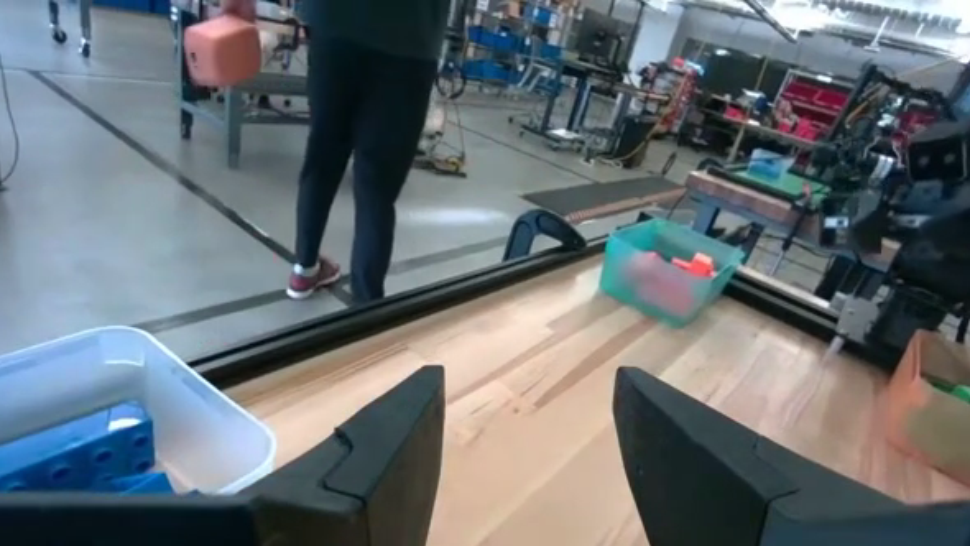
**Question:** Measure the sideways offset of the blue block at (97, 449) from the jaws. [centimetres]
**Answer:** My estimate is 18.7 cm to the left.

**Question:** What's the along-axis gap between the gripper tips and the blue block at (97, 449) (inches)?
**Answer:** 4.1 in from the fingertips.

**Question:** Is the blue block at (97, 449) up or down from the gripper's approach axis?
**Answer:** It's down in the gripper's frame.

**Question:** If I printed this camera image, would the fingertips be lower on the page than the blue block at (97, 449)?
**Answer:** No.

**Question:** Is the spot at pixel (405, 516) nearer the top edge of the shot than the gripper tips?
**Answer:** No.

